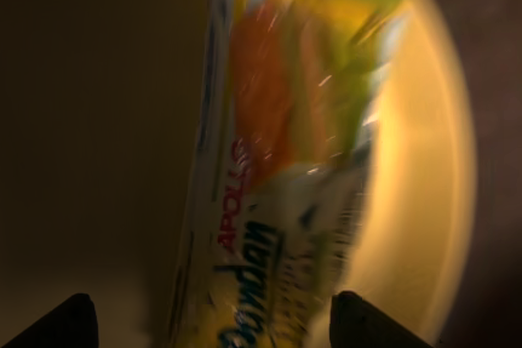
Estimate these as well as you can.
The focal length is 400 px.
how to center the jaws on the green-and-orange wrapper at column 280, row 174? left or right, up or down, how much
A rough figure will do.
Right: 2 cm and up: 2 cm.
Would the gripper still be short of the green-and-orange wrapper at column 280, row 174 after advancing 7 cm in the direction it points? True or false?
False.
